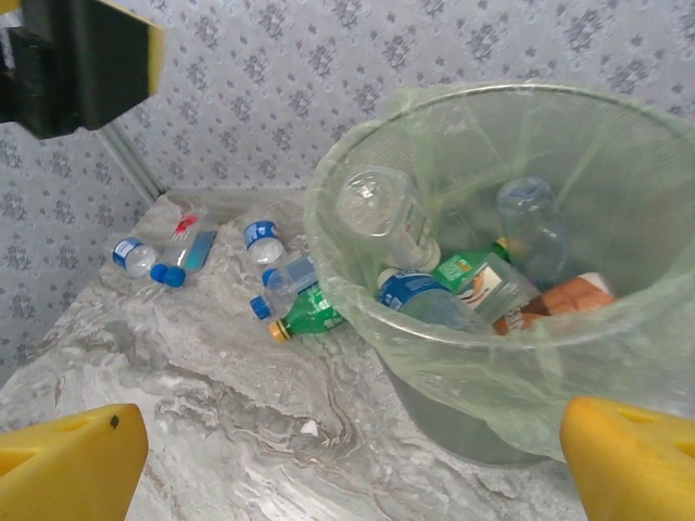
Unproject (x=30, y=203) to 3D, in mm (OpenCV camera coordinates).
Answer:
(-558, -101, 737)

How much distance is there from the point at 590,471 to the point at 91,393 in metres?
0.690

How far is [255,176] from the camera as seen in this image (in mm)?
857

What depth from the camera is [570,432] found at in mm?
91

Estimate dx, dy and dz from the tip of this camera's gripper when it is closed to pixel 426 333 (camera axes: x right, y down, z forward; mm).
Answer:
(39, 3, 128)

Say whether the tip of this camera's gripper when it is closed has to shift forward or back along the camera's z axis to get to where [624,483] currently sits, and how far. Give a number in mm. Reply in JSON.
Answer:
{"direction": "back", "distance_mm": 20}

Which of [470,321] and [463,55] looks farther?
[463,55]

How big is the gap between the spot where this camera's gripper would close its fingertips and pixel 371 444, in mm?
411

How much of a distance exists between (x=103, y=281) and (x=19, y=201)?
18.9 cm

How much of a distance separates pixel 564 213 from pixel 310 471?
378 millimetres

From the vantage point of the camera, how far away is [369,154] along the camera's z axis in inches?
14.60

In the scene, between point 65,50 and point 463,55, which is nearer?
point 65,50

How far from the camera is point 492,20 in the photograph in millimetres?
525

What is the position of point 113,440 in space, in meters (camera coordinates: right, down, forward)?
(-0.047, 0.035, 0.083)

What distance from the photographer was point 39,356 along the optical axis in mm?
686

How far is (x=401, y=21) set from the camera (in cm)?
55.7

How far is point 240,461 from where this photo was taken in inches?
19.30

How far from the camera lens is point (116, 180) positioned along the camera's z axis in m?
0.895

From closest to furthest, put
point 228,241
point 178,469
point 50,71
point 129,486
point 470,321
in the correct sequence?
point 129,486 < point 50,71 < point 470,321 < point 178,469 < point 228,241

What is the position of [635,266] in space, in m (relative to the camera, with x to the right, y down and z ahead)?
(0.220, 0.004, 0.322)

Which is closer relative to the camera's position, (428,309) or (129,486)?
(129,486)

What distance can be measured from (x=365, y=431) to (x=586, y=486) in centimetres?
42.1

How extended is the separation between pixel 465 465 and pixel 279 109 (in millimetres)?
597

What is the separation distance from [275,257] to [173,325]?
0.192 m

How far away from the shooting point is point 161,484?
494 mm

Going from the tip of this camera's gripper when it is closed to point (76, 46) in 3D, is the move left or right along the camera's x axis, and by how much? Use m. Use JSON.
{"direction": "left", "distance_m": 0.120}

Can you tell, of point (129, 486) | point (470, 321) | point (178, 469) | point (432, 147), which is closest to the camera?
point (129, 486)
